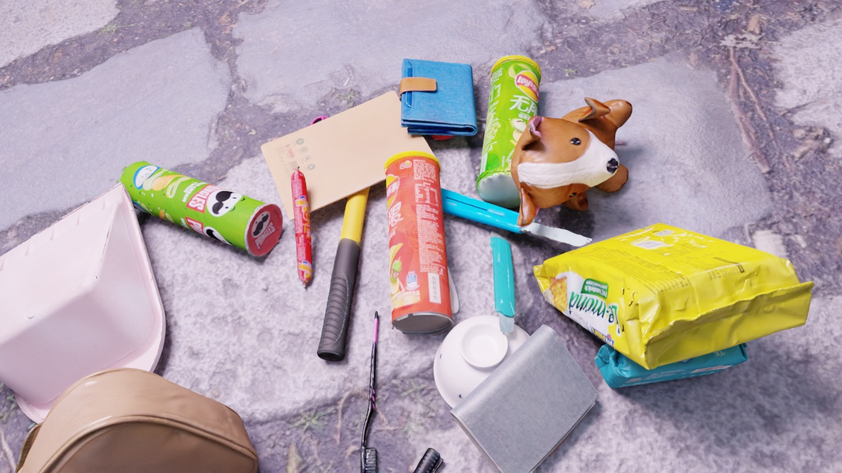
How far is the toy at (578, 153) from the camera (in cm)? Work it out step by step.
Edges: (585, 98), (585, 209)
Real span: about 13.0 cm
Span in pixels = 209 - 98 = 111 px
Focal length: about 600 px
Depth = focal length * real span / span in pixels = 600 * 13.0 / 111 = 70.3 cm
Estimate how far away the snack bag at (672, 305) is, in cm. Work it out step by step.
Edges: (533, 268), (812, 286)
Real span: about 27.0 cm
Span in pixels = sqrt((812 - 533)^2 + (286 - 268)^2) = 280 px
Depth = focal length * real span / span in pixels = 600 * 27.0 / 280 = 57.9 cm
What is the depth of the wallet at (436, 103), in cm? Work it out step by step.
Edges: (438, 61), (438, 135)
Real span: about 10.2 cm
Span in pixels = 135 - 61 = 74 px
Depth = focal length * real span / span in pixels = 600 * 10.2 / 74 = 82.7 cm
